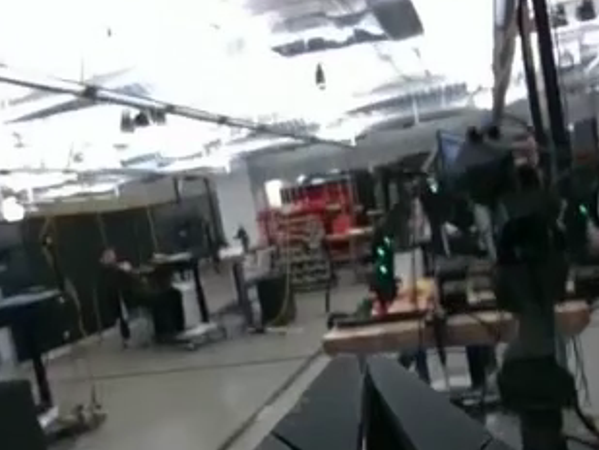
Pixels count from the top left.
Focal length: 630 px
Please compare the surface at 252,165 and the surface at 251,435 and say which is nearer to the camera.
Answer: surface at 251,435
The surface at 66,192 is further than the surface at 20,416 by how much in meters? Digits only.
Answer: 1.91
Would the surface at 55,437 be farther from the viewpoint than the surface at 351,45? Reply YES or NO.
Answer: NO.
